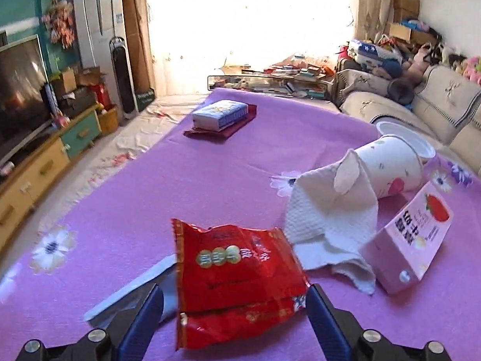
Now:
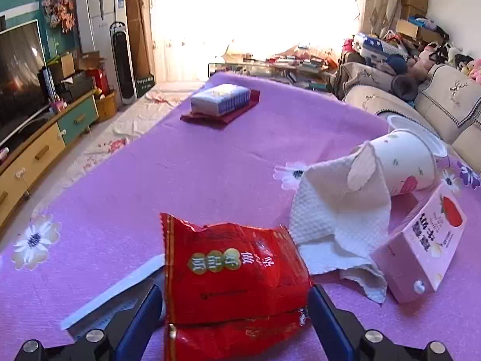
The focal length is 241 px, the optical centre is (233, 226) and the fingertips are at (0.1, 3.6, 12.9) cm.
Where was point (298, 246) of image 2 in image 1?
[292, 245]
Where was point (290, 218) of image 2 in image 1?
[285, 221]
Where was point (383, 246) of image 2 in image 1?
[369, 241]
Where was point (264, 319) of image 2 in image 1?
[262, 305]
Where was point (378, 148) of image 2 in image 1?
[364, 154]
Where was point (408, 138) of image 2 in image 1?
[394, 143]
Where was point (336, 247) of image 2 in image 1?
[327, 245]
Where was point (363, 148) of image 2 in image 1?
[347, 155]
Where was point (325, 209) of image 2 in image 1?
[316, 212]
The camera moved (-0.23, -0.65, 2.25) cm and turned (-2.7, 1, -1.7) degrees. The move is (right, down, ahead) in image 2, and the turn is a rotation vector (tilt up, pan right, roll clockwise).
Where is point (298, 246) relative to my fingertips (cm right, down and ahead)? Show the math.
Match in image 1: (292, 245)
Lens distortion: small
With the camera's turn undone = (292, 245) rotated by (2.7, -1, 1.7) degrees = (287, 235)
Disparity in x = 287 - 298 = -11 px
Pixels from centre = 287 - 233 = 54 px
Depth = (focal length * move right - pixels from centre * move ahead) / disparity = (241 * (-0.23) - 54 * 2.25) / (-11) = (-55.43 - 121.5) / (-11) = -176.93 / (-11) = 16.1 cm
Right of the camera = (x - centre x) * depth / focal length = (298 - 233) * 16.1 / 241 = 4.3 cm
Down from the camera = (y - centre y) * depth / focal length = (246 - 226) * 16.1 / 241 = 1.3 cm
From the fingertips = (right, down, depth) - fingertips = (4.3, 1.3, 16.1) - (0.1, 3.6, 12.9) = (4.2, -2.3, 3.2) cm
Between the fingers? no
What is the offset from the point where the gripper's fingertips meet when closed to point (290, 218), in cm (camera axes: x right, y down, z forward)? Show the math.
Match in image 1: (285, 221)
Lens distortion: small
With the camera's turn undone = (285, 221) rotated by (2.7, -1, 1.7) degrees = (281, 211)
Disparity in x = 281 - 290 = -9 px, too small to triangulate
Estimated depth: about 17.8 cm
Right of the camera = (x - centre x) * depth / focal length = (290 - 233) * 17.8 / 241 = 4.2 cm
Down from the camera = (y - centre y) * depth / focal length = (218 - 226) * 17.8 / 241 = -0.6 cm
From the fingertips = (right, down, depth) - fingertips = (4.2, -0.6, 17.8) - (0.1, 3.6, 12.9) = (4.1, -4.2, 4.9) cm
Between the fingers? no
